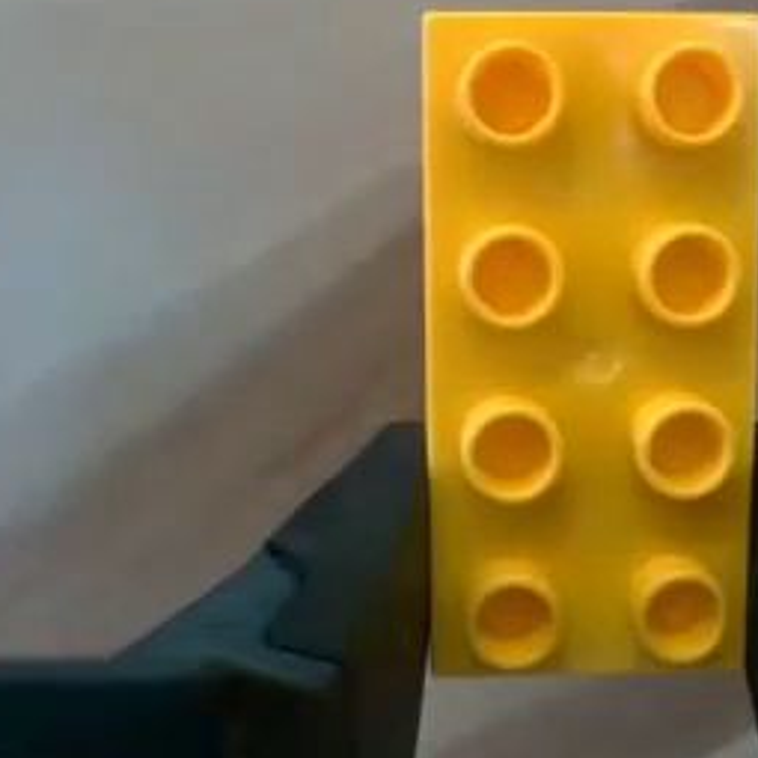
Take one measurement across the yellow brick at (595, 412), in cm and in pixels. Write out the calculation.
Real span ≈ 6.2 cm
Opposite edges: (595, 13), (595, 676)
Apparent span = 676 - 13 = 663 px
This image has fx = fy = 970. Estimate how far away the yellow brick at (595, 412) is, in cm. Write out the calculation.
Depth = focal length · real span / apparent span = 970 · 6.2 / 663 = 9.1 cm
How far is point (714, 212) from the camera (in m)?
0.089
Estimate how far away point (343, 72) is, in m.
0.121
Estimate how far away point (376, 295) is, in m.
0.123
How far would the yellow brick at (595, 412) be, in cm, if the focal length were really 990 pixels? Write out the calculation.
Depth = focal length · real span / apparent span = 990 · 6.2 / 663 = 9.3 cm
